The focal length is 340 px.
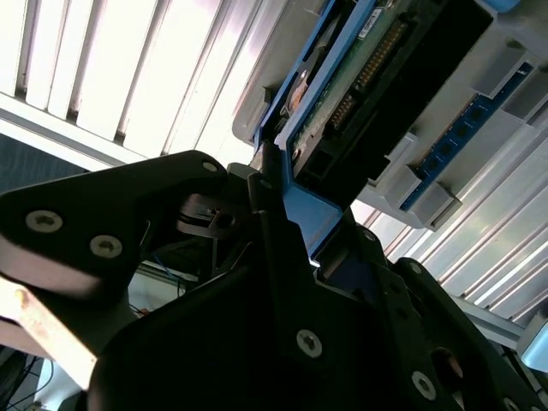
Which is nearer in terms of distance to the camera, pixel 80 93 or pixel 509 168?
pixel 80 93

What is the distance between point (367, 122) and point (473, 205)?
26.7 cm

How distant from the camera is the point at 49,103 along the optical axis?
0.891 ft

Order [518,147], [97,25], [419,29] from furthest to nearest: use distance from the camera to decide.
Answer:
[518,147] > [97,25] > [419,29]

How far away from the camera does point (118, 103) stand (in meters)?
0.272

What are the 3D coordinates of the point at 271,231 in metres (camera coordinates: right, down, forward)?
(-0.001, 0.007, 0.088)

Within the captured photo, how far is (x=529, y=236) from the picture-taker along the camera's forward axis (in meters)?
0.341

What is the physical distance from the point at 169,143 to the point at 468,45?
24.2 centimetres

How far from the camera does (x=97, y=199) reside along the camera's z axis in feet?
0.254

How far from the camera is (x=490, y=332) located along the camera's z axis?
1.349 ft

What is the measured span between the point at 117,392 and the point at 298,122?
124 millimetres

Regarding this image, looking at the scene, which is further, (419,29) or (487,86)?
(487,86)

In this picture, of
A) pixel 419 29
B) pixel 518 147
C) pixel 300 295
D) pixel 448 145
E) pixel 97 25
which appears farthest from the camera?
pixel 518 147

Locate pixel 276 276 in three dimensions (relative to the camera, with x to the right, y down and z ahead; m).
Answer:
(0.001, 0.016, 0.075)

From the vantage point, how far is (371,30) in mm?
115

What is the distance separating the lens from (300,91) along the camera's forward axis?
0.602 feet

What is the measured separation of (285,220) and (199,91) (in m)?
0.205

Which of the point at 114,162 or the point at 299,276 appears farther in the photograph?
the point at 114,162

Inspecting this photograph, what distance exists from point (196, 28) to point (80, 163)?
0.516 ft

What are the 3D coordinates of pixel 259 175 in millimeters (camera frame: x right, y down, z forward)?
(-5, -10, 118)

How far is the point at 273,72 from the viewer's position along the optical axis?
25.5 centimetres

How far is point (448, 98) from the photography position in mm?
264

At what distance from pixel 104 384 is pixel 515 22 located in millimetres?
160
